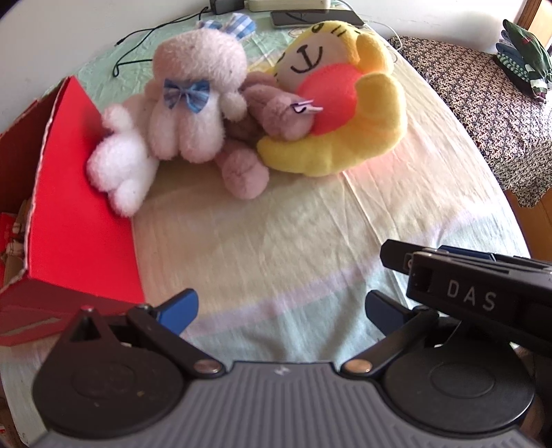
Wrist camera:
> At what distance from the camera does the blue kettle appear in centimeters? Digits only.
Not in view
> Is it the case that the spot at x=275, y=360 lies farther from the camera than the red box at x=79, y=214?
Yes
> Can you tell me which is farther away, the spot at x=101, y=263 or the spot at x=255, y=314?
spot at x=255, y=314
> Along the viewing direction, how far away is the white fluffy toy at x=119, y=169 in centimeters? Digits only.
17.1
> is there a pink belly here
Yes
